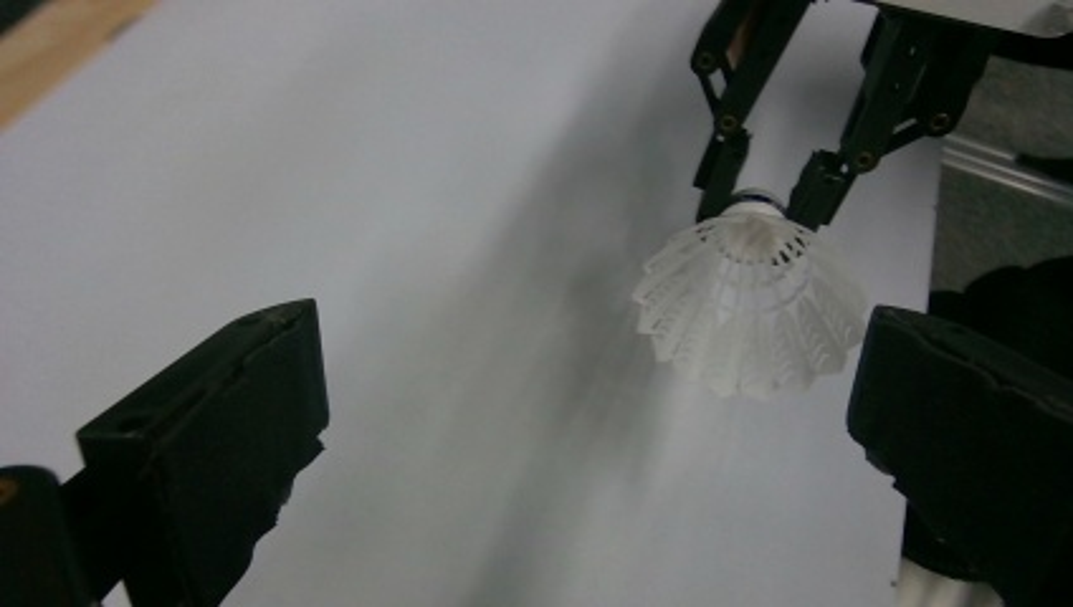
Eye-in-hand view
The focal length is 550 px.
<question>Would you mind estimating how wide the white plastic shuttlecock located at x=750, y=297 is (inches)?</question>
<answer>2.6 inches</answer>
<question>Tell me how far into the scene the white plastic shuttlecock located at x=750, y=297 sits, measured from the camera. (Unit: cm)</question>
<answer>19.7 centimeters</answer>
